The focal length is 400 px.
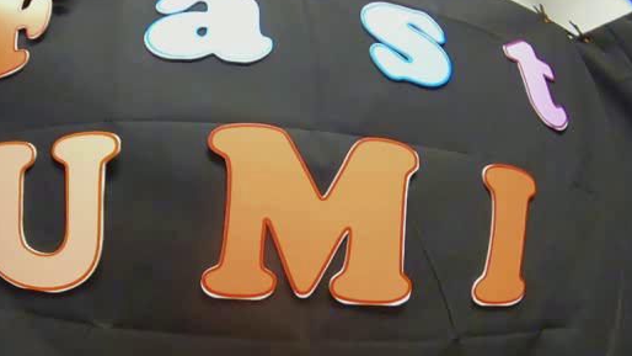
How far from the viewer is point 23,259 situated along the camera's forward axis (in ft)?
1.676

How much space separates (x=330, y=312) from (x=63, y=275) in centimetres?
47.1

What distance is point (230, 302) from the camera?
1.997 ft

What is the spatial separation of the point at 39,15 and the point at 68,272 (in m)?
0.612

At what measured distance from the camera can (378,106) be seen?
27.93 inches

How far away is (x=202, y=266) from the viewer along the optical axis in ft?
1.980

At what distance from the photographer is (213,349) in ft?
1.959

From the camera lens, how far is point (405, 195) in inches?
27.22

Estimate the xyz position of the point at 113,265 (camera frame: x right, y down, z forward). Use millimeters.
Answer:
(-330, 158, 566)

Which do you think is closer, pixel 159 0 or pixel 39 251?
pixel 39 251

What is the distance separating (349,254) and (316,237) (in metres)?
0.068

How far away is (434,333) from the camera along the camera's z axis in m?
0.674

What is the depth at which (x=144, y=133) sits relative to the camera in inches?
24.10

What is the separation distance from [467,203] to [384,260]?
21.0cm

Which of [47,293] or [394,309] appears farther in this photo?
[394,309]

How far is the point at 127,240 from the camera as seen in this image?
0.580 meters

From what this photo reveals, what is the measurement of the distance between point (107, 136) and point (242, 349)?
0.480 m

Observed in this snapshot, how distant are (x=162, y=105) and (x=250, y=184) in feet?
0.696

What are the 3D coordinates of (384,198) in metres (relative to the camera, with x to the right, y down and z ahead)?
(0.119, 0.035, 0.684)

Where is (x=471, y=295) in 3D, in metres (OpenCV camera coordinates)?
(0.315, 0.216, 0.693)

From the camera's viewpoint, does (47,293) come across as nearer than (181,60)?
Yes
